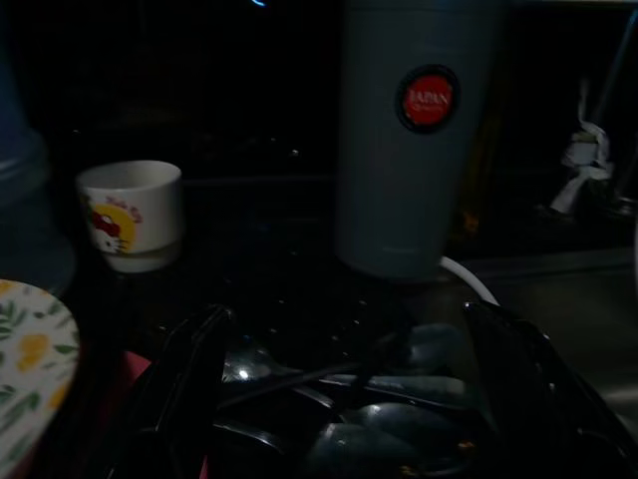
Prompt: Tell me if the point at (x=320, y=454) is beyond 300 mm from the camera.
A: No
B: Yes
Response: A

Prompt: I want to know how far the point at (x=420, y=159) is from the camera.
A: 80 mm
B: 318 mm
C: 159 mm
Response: B

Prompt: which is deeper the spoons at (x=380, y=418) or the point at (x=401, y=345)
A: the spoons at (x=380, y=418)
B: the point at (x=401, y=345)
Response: B

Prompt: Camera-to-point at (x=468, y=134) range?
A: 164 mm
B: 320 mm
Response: B

